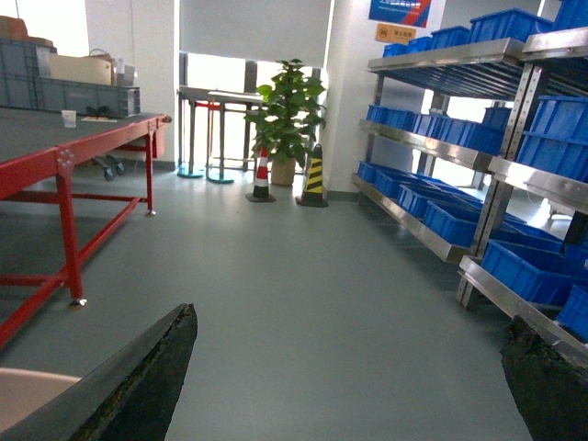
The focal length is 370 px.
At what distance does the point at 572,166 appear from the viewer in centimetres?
149.1

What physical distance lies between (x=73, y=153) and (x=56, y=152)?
6.14 inches

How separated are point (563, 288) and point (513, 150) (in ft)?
2.459

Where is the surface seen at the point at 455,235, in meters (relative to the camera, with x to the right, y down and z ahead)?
(0.955, 0.047, 2.273)

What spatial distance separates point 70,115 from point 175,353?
2497 mm

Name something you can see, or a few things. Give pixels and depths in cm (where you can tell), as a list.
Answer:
- potted plant (287, 114)
- shelf (459, 148): 217.6 cm
- red-framed table (64, 156): 162.3 cm

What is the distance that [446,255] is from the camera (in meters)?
2.256

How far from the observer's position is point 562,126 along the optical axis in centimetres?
155.4

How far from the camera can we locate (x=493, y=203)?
2.071 meters

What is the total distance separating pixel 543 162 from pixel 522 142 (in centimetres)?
32.8

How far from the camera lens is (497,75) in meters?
2.346

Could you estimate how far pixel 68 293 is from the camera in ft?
6.383

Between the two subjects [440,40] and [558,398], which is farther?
[440,40]

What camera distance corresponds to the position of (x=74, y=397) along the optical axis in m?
0.068

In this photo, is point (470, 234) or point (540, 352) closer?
point (540, 352)

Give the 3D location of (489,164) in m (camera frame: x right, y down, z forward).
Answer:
(0.992, -0.333, 1.929)

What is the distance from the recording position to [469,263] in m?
2.045

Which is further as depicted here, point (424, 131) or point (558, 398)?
point (424, 131)
